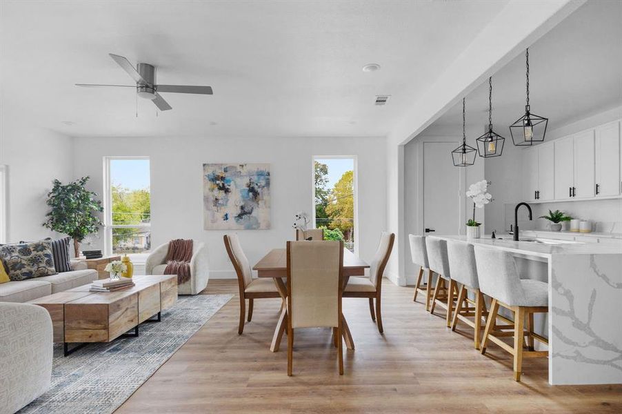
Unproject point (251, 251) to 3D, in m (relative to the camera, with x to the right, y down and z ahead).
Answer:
(-1.09, 0.82, 5.79)

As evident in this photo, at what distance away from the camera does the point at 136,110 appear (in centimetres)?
429

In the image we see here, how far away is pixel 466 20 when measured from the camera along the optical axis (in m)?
2.30

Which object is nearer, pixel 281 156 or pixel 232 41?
pixel 232 41

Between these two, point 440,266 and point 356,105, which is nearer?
point 440,266

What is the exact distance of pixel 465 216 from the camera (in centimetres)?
508

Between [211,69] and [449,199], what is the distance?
3996 millimetres

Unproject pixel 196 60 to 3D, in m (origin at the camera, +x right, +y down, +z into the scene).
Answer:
(-1.04, -1.34, 2.88)

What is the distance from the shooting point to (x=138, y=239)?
5.89m

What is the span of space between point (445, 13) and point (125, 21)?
2287 millimetres

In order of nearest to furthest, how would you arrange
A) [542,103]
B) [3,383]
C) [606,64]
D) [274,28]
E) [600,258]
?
[3,383]
[600,258]
[274,28]
[606,64]
[542,103]

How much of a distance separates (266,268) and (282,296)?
51 cm

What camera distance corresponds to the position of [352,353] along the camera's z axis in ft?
8.52

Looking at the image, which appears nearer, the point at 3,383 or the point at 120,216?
the point at 3,383

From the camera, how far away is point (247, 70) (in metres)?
3.10

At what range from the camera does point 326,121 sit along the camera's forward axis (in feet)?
16.0

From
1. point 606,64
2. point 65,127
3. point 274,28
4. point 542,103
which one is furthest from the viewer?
point 65,127

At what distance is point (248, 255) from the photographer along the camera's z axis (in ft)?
19.0

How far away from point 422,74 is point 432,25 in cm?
85

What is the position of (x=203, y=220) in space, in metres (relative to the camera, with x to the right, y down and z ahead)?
(-1.98, 0.25, 5.79)

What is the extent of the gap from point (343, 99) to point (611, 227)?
13.6 feet

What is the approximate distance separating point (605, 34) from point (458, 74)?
107cm

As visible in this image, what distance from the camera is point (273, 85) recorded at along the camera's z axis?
137 inches
